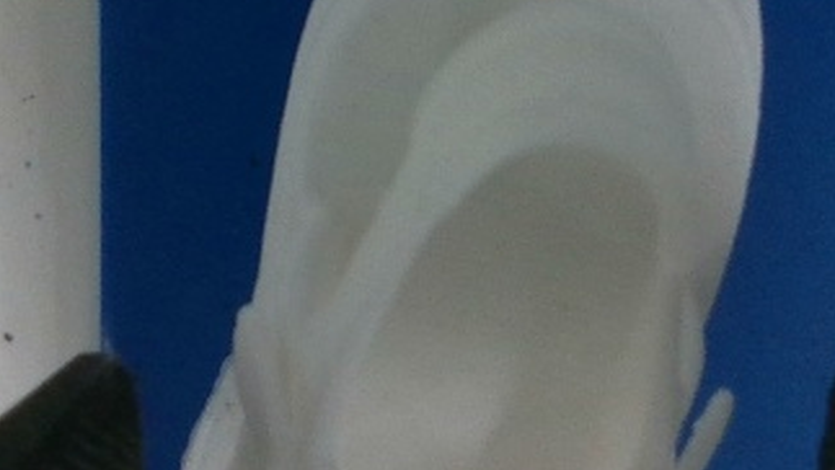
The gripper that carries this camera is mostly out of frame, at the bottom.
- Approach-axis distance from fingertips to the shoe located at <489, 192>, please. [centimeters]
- 2.1 cm.
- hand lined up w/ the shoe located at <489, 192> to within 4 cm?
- yep
